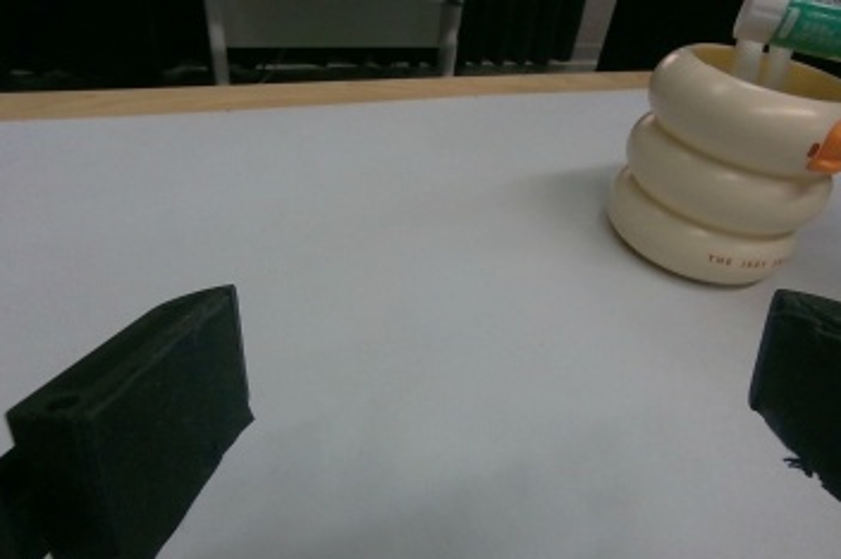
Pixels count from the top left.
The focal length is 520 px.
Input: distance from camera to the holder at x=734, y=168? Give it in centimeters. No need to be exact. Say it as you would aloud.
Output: twenty-four centimetres
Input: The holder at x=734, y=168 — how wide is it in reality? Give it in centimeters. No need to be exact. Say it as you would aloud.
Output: nine centimetres
